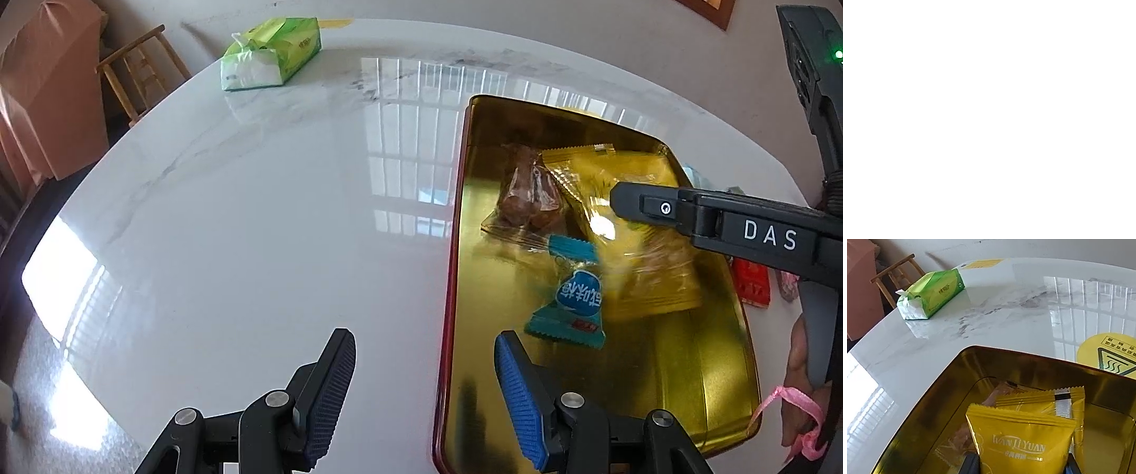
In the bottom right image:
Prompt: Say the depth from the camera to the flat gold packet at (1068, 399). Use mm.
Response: 151 mm

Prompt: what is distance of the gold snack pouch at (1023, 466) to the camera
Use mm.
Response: 92 mm

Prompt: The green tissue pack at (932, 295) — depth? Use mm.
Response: 422 mm

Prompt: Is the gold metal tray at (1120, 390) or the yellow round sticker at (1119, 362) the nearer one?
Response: the gold metal tray

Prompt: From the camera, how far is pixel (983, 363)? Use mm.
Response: 213 mm

